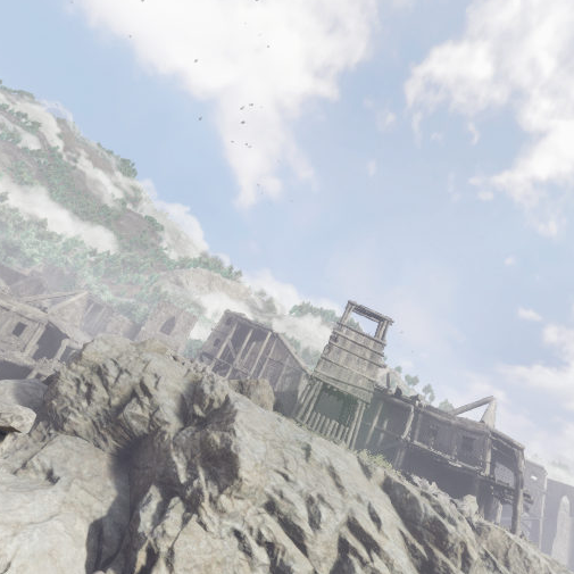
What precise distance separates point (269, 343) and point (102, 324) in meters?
48.9

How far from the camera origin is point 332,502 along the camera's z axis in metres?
12.8

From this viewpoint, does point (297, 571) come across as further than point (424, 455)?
No

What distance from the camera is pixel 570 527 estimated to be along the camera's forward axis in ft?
184

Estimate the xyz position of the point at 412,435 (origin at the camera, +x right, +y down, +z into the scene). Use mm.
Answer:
(9348, 10997, 27178)

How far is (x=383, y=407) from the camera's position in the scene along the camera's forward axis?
96.1ft

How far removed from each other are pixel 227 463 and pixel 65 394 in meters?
7.47

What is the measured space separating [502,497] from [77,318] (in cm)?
3816

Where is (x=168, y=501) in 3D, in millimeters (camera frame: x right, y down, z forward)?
(-3519, 6513, 11891)

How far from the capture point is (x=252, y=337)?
45.6 metres

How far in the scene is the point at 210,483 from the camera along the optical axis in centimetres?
1203

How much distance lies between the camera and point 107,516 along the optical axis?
1239 centimetres

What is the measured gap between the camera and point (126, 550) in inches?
437

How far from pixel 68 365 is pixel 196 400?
561 centimetres

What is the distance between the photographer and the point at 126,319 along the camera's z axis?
183 feet

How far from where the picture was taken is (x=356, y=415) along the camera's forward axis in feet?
70.6

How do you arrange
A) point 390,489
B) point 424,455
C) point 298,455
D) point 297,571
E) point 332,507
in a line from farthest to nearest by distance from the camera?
point 424,455, point 390,489, point 298,455, point 332,507, point 297,571

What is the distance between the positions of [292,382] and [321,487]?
28854 millimetres

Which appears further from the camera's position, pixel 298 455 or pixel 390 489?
pixel 390 489

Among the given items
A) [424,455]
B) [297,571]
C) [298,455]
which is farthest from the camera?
[424,455]

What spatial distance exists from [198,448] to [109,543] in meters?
3.30

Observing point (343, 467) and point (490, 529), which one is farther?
point (490, 529)

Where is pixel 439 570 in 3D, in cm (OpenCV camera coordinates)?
(540, 990, 1320)
